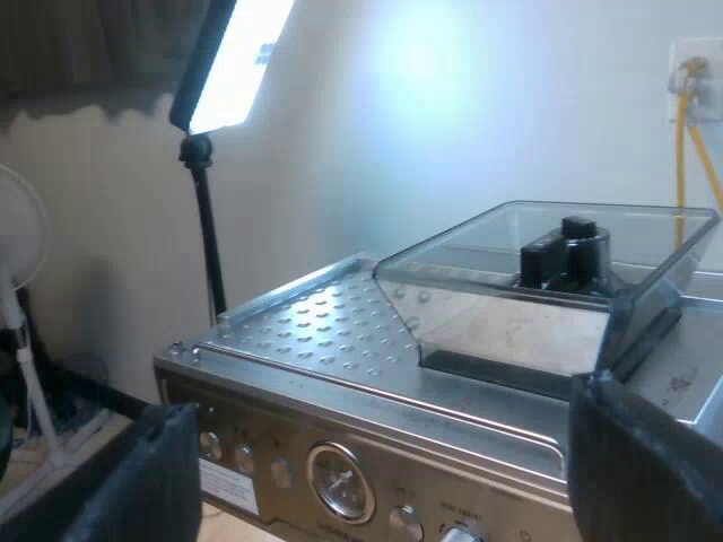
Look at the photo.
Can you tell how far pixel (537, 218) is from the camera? 45.2cm
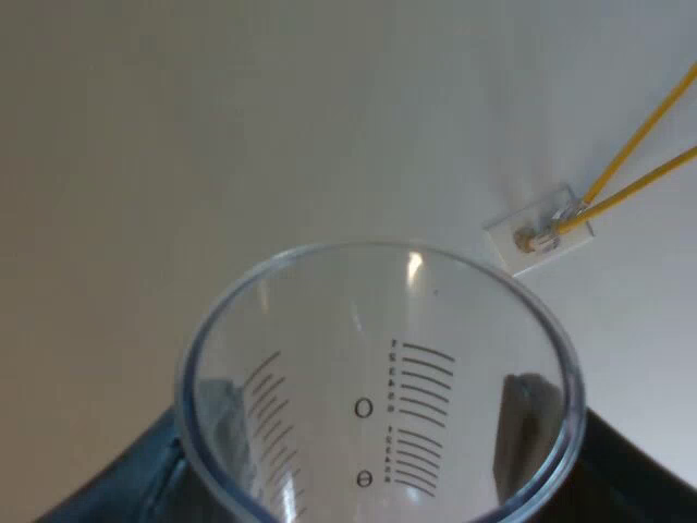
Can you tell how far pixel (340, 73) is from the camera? 80.3cm
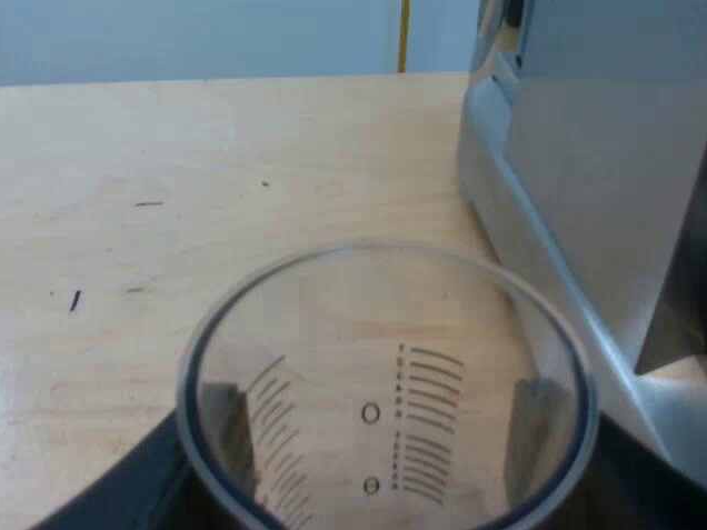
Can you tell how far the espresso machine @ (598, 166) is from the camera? 18.1cm
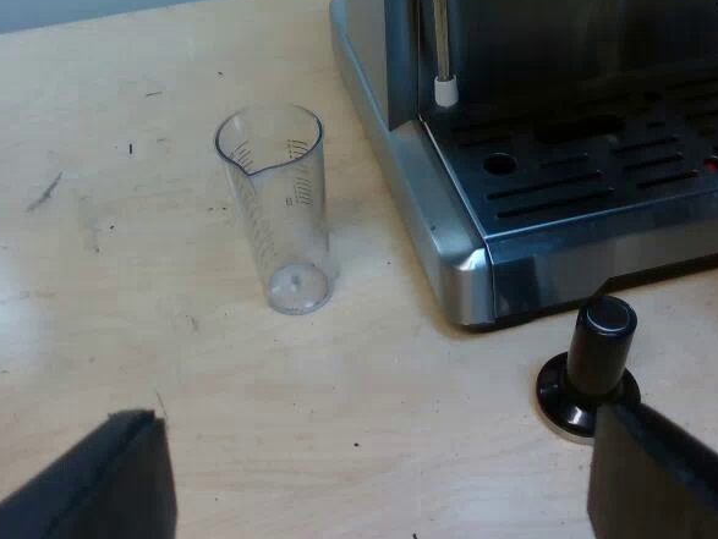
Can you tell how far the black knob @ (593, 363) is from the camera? 33.4cm
